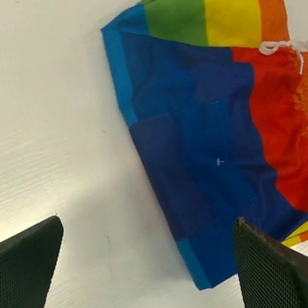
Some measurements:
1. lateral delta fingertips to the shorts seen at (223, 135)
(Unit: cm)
That's 7.8 cm right.
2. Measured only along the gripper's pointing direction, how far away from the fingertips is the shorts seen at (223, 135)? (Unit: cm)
About 19.1 cm along the axis.
